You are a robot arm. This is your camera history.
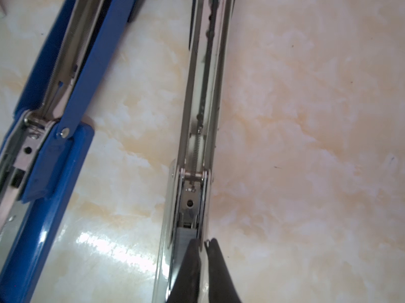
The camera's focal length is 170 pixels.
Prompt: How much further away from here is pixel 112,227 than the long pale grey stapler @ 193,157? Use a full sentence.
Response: The offset in depth of pixel 112,227 relative to the long pale grey stapler @ 193,157 is 2.2 cm.

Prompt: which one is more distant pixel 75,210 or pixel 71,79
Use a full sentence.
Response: Of pixel 75,210 and pixel 71,79, the more remote from the camera is pixel 75,210.

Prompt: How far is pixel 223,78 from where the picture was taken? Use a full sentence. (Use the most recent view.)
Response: Seen from the camera, pixel 223,78 lies at a depth of 12.8 cm.

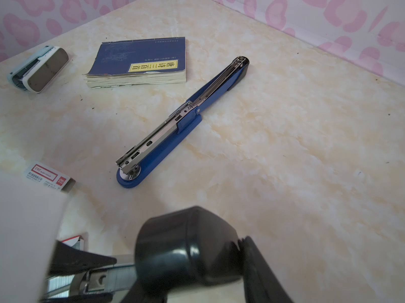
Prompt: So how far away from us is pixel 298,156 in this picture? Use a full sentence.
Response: Seen from the camera, pixel 298,156 lies at a depth of 24.8 cm.

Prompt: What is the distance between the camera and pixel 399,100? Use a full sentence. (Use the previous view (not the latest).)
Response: Pixel 399,100 sits 14.0 cm from the camera.

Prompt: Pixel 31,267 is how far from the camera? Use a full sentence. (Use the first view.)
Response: As far as I can tell, pixel 31,267 is 11.4 cm from the camera.

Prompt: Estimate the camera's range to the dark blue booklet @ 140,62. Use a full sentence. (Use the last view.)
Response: The dark blue booklet @ 140,62 is at a depth of 33.4 cm.

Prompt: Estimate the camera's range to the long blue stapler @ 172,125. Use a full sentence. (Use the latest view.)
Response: The estimated depth of the long blue stapler @ 172,125 from the camera is 24.6 cm.

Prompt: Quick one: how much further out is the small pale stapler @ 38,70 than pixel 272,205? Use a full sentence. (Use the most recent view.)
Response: Along the optical axis, the small pale stapler @ 38,70 is offset behind pixel 272,205 by 9.4 cm.

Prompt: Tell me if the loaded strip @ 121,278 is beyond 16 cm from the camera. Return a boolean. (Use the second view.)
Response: False

